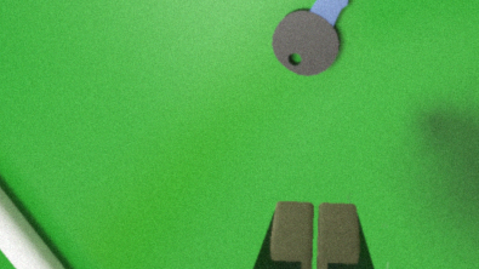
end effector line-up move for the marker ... 10.8 centimeters left; 7.7 centimeters down
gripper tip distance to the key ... 6.9 centimeters
